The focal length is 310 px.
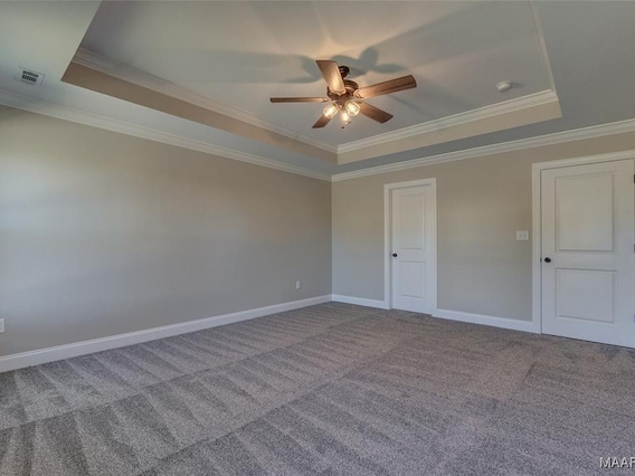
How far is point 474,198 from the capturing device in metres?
4.48

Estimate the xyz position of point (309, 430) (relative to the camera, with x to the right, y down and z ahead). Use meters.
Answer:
(-0.05, 1.19, 1.94)

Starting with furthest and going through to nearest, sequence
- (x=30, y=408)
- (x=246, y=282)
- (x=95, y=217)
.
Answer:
1. (x=246, y=282)
2. (x=95, y=217)
3. (x=30, y=408)

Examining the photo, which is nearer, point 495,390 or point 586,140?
point 495,390

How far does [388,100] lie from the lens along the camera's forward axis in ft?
11.2

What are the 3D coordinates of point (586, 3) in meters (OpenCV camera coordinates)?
(1.48, -1.29, 1.75)

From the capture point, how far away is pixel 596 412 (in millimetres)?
2142

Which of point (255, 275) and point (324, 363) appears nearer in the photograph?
point (324, 363)

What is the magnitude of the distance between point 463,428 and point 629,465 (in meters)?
0.79

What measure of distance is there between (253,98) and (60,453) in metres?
3.27

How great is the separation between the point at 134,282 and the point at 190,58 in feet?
8.03

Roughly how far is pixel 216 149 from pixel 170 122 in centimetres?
91

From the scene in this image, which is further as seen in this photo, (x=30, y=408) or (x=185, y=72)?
(x=185, y=72)

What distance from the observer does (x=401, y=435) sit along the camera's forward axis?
1.89m

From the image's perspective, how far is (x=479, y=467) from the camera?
1.63 meters

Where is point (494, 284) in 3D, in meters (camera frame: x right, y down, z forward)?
(2.40, 0.63, 4.30)

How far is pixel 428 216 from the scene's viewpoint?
196 inches

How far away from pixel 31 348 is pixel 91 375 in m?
0.77

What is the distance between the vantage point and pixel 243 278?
466 cm

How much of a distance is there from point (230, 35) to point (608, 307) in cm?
470

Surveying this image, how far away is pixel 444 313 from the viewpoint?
186 inches

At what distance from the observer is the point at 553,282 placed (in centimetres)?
388

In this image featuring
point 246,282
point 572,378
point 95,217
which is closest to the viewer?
point 572,378
